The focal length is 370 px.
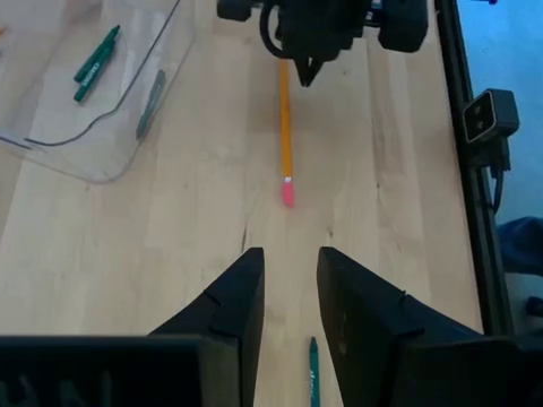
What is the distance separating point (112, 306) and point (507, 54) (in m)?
1.634

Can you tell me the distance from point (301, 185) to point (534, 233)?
836 mm

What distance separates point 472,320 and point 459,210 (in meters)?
0.112

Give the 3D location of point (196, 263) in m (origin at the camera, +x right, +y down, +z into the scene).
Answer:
(-0.074, 0.059, 0.355)

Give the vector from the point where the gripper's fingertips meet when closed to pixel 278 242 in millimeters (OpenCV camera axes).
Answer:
(1, 19, 258)

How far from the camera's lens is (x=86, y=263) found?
347 mm

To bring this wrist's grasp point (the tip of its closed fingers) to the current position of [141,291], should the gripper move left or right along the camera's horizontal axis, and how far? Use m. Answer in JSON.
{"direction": "left", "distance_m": 0.129}

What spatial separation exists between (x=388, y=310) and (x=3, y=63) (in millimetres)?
517

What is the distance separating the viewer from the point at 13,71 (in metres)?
0.413

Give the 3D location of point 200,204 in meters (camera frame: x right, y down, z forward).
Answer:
(-0.073, 0.001, 0.375)

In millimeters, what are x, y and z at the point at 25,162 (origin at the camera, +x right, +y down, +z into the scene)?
(-262, -44, 377)

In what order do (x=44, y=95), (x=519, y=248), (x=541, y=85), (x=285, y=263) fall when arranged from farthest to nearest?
(x=541, y=85)
(x=519, y=248)
(x=44, y=95)
(x=285, y=263)

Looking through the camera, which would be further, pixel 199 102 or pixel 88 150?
pixel 199 102

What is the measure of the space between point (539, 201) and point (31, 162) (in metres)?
1.400

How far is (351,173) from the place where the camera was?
400mm

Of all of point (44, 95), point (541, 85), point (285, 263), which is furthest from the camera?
point (541, 85)

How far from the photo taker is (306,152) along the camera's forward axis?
0.404 metres

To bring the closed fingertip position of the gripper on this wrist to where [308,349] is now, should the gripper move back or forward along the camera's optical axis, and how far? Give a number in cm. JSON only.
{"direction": "forward", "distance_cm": 22.7}

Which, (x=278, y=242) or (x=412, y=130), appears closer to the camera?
(x=278, y=242)

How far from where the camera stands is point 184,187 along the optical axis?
0.380 meters

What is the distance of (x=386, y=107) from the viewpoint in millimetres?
432

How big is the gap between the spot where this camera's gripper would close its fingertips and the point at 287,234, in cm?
26.2

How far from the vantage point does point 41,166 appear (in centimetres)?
37.7

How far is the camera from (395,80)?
1.463 ft

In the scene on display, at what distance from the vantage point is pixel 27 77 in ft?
1.351

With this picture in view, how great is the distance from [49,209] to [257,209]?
0.212m

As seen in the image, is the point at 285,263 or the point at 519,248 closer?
the point at 285,263
